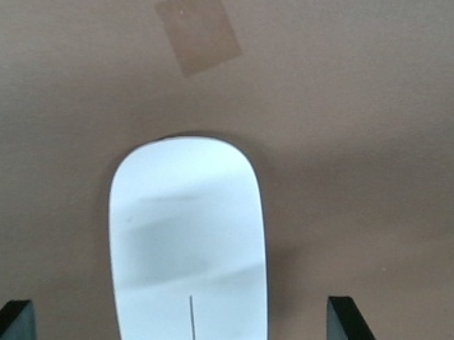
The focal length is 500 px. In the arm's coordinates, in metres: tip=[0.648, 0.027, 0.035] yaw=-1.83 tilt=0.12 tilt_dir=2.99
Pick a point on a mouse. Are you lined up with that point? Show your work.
Mouse: at (186, 217)
Spot straight below the gripper: (186, 270)
Error right in the picture ≈ 0.001 m
Error up in the picture ≈ 0.020 m
Picture right, in the arm's axes = (cos(yaw), sin(yaw)) = (cos(-1.83), sin(-1.83)) = (-0.256, -0.967)
Picture up, in the arm's axes = (-sin(yaw), cos(yaw)) = (0.967, -0.256)
Move = error right × picture right + error up × picture up = 0.001 × (-0.256, -0.967) + 0.020 × (0.967, -0.256) = (0.019, -0.006) m
Target = tip + move = (0.648, 0.027) + (0.019, -0.006) = (0.667, 0.021) m
Length of the move = √(0.019² + (-0.006)²) = 0.01992 m
Lined up (within 0.02 m)? 0.01992 < 0.02, so yes
